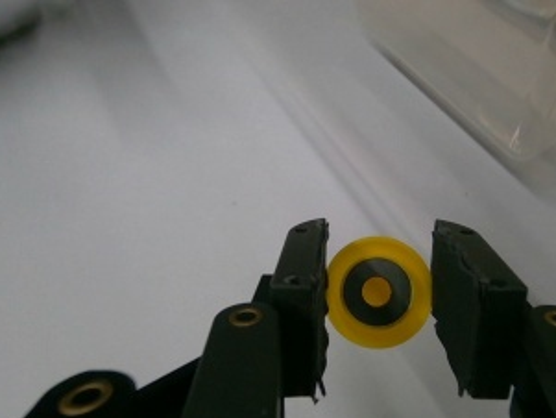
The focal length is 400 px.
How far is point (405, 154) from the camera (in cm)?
18.6
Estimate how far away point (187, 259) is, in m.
0.18
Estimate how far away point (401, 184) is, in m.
0.18
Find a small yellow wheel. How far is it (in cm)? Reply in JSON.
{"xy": [379, 291], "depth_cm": 8.8}
